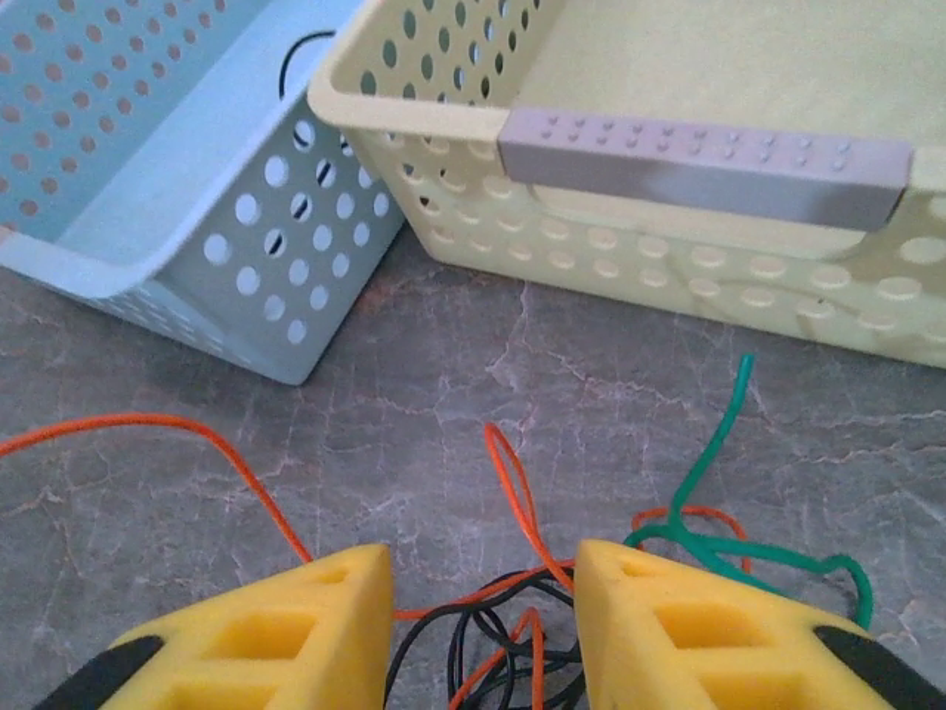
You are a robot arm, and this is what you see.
To grasp the blue basket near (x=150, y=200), the jaws have to slide left.
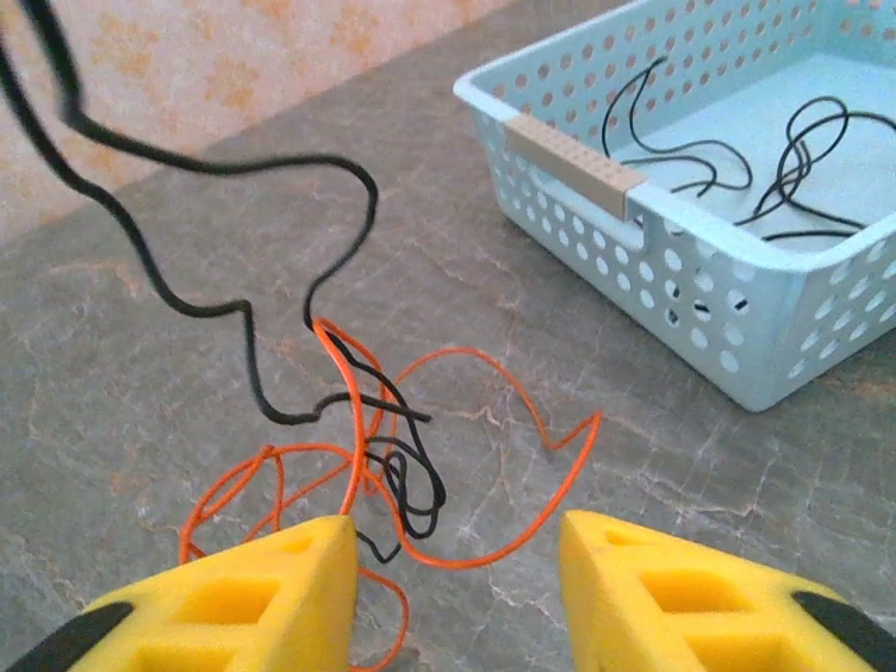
To grasp the blue basket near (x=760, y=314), the jaws have to slide right.
